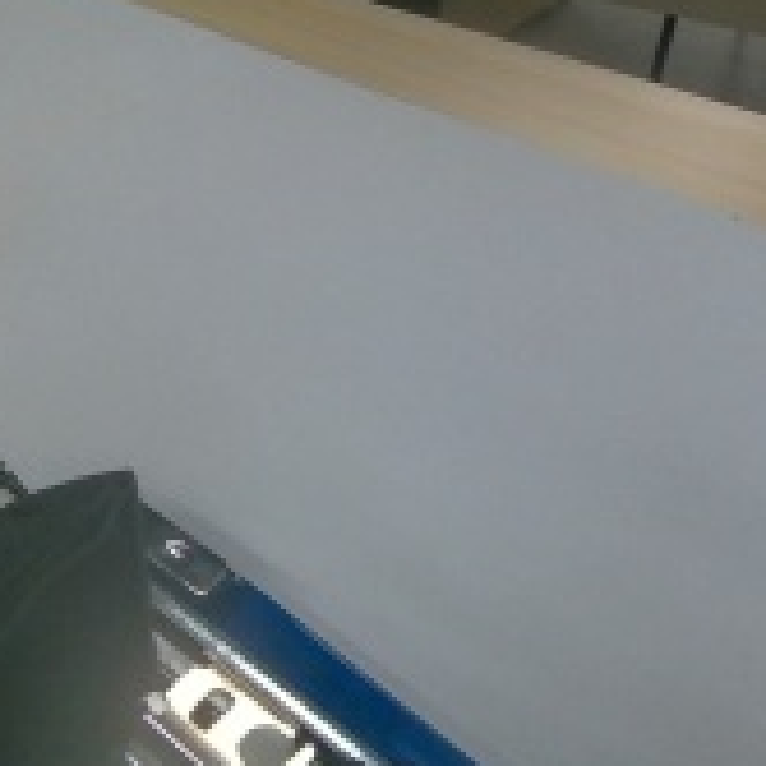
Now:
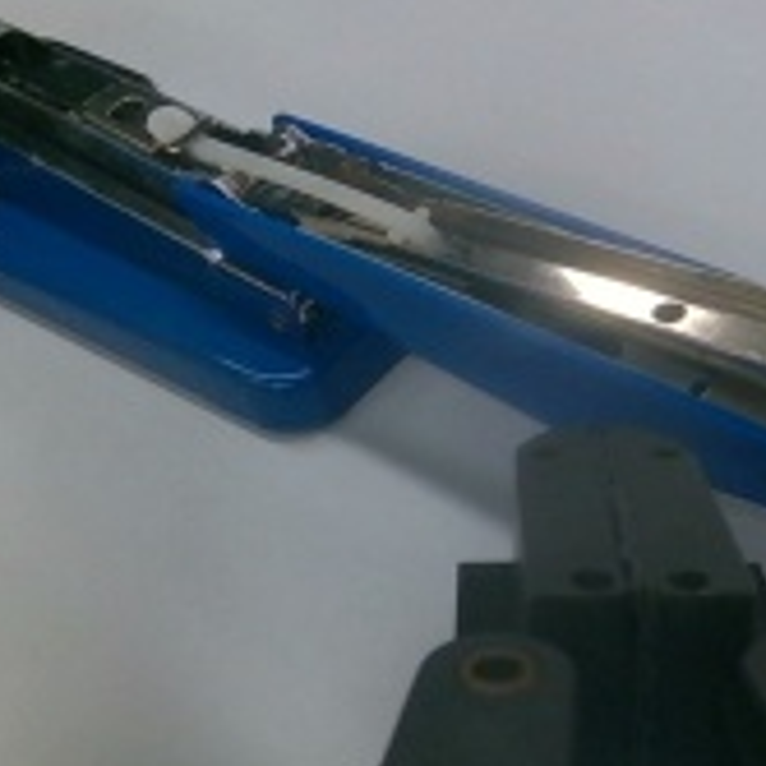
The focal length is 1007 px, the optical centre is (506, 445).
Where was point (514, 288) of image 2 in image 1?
out of view
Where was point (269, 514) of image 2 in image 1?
out of view
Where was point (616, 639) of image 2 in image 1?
out of view
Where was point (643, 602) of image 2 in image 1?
out of view
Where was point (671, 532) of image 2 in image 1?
out of view
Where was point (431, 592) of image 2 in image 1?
out of view
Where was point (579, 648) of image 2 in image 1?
out of view
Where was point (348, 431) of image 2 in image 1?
out of view
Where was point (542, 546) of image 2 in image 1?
out of view
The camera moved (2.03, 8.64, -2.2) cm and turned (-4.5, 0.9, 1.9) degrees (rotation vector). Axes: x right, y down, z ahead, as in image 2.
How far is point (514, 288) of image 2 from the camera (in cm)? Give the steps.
In image 1: out of view, so can't triangulate
Depth by eye ≈ 13.3 cm
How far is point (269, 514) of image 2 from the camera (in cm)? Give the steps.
In image 1: out of view, so can't triangulate
Depth by eye ≈ 15.4 cm
